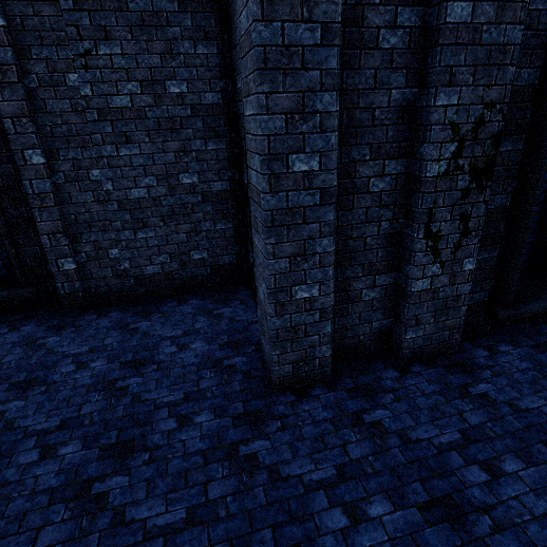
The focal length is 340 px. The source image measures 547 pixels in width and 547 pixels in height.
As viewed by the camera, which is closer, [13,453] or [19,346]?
[13,453]

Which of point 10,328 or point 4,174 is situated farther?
point 10,328

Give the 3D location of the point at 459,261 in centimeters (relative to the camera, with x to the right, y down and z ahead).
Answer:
(245, -17, 447)

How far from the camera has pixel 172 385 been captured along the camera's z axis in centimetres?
475

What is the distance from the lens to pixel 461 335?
5.48 metres

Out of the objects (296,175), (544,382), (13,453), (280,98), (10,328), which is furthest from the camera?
(10,328)

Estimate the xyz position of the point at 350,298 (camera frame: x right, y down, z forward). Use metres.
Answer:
(1.04, 0.33, 4.62)

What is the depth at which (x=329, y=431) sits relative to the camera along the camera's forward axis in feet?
13.1

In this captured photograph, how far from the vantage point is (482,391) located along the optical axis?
445 centimetres

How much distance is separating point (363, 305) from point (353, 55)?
3040mm

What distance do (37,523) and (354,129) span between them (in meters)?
5.00

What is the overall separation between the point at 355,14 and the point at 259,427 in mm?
4560

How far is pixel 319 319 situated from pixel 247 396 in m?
1.41

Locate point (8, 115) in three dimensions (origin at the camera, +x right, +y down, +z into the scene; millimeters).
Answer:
(-4164, -2491, 5159)

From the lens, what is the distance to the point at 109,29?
507 cm

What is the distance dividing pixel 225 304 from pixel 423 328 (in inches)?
142

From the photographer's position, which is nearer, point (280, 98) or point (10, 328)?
point (280, 98)

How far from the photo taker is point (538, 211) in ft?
17.8

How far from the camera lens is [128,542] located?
3.07 metres

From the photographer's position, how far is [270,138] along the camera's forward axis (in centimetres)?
323

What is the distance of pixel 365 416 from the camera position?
4.16 m

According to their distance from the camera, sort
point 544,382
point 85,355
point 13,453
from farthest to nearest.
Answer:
point 85,355
point 544,382
point 13,453

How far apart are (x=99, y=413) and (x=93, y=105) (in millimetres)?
4749
